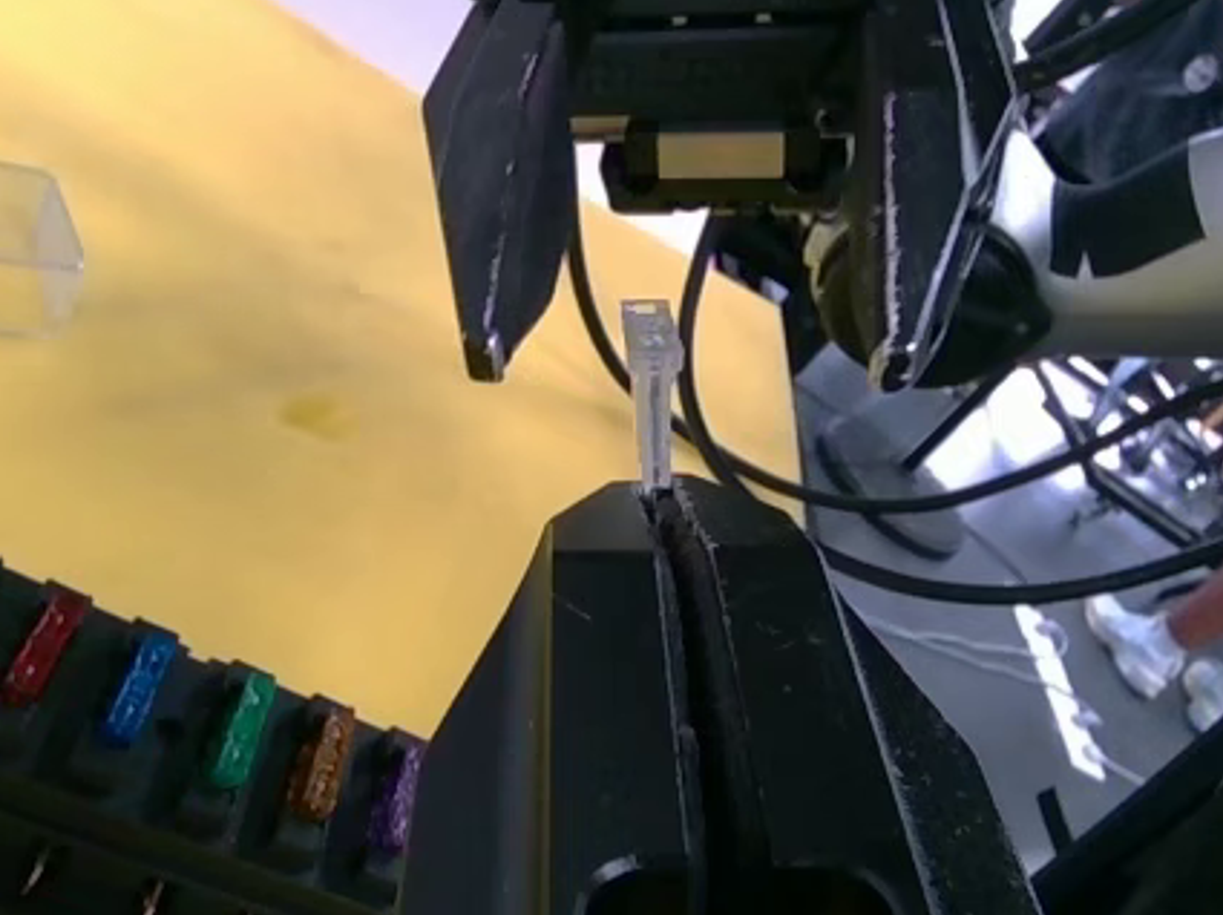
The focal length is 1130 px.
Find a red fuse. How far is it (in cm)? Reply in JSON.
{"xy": [21, 683], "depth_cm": 16.5}
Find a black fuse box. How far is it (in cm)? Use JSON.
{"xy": [10, 761], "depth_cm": 16.2}
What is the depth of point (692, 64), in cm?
16.9
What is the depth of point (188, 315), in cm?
30.1
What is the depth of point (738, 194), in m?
0.177
